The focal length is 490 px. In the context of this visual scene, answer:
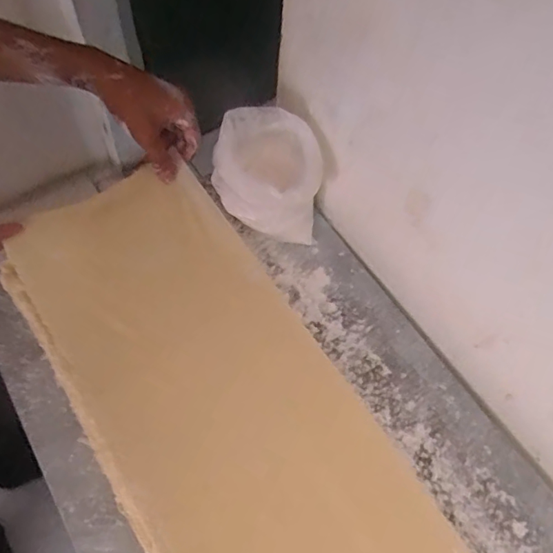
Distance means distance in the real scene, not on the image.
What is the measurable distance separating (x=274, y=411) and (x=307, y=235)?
0.209 metres

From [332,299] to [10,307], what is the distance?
0.339 m

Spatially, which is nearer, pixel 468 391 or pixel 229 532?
pixel 229 532

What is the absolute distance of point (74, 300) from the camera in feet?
1.628

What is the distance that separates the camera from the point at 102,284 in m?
0.511

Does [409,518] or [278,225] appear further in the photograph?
[278,225]

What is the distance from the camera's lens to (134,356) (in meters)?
0.489

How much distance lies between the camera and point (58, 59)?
1.538 ft

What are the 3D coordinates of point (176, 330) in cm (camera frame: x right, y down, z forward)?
(-10.3, 5.5, 50.7)

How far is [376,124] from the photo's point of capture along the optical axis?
0.430 meters

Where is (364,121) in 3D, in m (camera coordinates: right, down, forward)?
(0.079, -0.138, 0.442)

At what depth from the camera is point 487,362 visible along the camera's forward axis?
18.42 inches

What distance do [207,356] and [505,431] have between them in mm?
306

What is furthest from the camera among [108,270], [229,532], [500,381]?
[108,270]

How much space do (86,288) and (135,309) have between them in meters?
0.053

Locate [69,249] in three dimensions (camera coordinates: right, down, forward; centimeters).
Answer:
(-21.6, -2.8, 51.4)

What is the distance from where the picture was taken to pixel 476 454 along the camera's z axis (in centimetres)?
48.2

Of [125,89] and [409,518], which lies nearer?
[409,518]

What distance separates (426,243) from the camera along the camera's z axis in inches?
18.14

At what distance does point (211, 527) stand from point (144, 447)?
0.091 metres

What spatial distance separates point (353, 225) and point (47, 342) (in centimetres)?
34.0

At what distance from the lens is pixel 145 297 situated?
0.517 metres

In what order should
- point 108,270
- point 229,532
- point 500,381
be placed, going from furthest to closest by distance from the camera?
point 108,270
point 500,381
point 229,532
